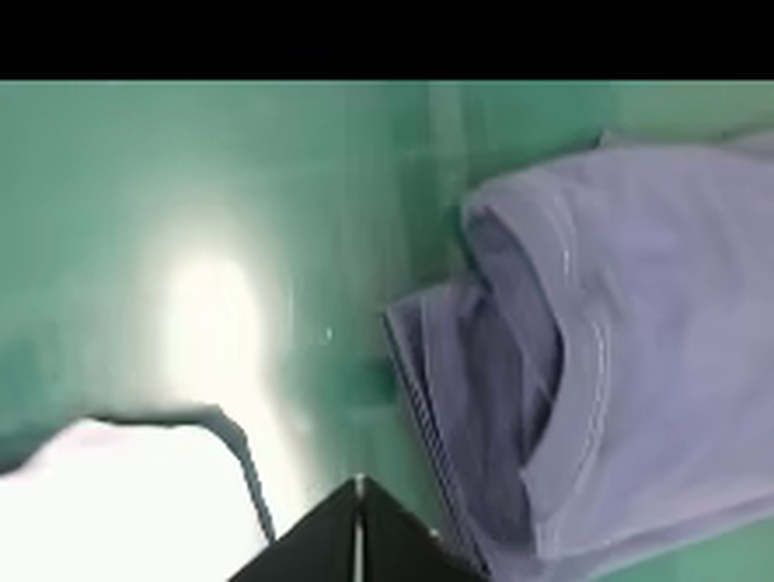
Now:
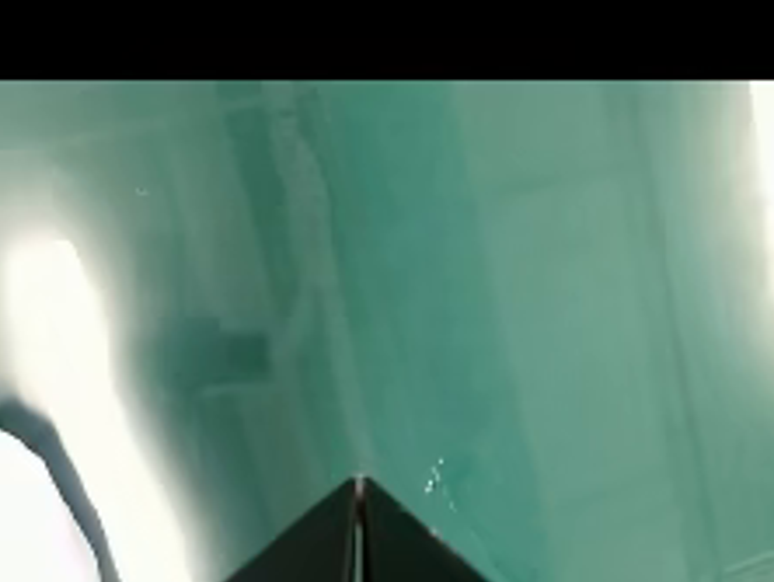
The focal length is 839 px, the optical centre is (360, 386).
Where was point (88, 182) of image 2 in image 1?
[301, 217]
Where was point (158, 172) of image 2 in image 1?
[364, 211]
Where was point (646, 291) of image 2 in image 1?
out of view
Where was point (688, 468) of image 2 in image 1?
out of view
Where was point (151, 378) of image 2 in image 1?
[338, 398]
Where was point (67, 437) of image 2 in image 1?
[258, 445]
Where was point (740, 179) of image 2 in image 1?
out of view
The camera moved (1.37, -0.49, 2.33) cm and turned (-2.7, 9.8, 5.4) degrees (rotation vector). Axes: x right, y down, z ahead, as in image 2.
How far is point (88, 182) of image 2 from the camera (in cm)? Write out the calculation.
Same point in image 1: (301, 217)
Lens distortion: small
Without the rotation = (301, 217) rotated by (2.7, -9.8, -5.4) degrees = (134, 183)
Shift in x = 134 − 88 = 46 px
Pixels from centre = 134 − 360 = -226 px
Depth = (focal length × move right − pixels from centre × move ahead) ÷ shift = (839 × 1.37 − (-226) × 2.33) ÷ 46 = (1149.43 − (-526.58)) ÷ 46 = 1676.01 ÷ 46 = 36.4 cm
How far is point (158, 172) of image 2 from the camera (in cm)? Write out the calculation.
Same point in image 1: (364, 211)
Lens distortion: small
Without the rotation = (364, 211) rotated by (2.7, -9.8, -5.4) degrees = (200, 173)
Shift in x = 200 − 158 = 42 px
Pixels from centre = 200 − 360 = -160 px
Depth = (focal length × move right − pixels from centre × move ahead) ÷ shift = (839 × 1.37 − (-160) × 2.33) ÷ 42 = (1149.43 − (-372.8)) ÷ 42 = 1522.23 ÷ 42 = 36.2 cm
